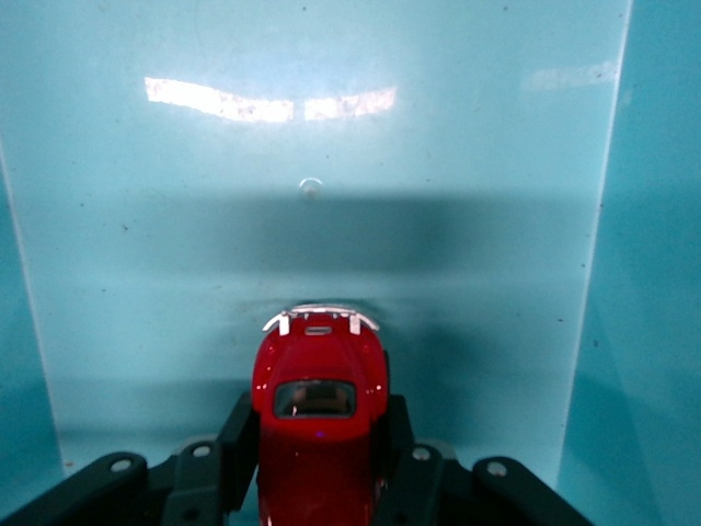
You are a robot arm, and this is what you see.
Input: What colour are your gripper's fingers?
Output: My gripper's fingers are black.
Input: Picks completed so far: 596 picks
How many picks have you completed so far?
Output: 596 picks so far
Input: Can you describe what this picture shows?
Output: A shiny red toy car is between the black fingers of my gripper, above the smooth floor of a light blue bin.
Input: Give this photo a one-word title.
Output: Car
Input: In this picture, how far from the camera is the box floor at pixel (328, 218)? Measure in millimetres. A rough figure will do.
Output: 157
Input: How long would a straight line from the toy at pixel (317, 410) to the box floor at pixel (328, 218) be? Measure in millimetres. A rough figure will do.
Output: 68
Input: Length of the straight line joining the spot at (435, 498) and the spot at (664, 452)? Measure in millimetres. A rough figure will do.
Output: 92
